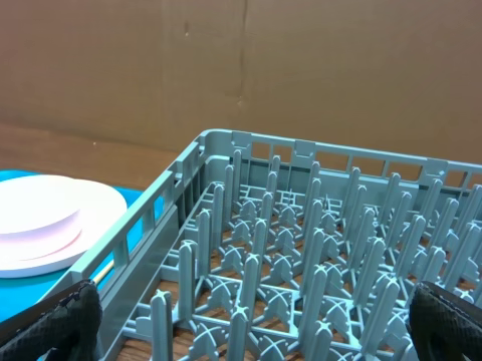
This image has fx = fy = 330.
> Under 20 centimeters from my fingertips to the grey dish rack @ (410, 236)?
No
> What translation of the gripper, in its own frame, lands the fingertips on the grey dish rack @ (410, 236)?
Right 15.6 centimeters / down 11.7 centimeters / forward 20.3 centimeters
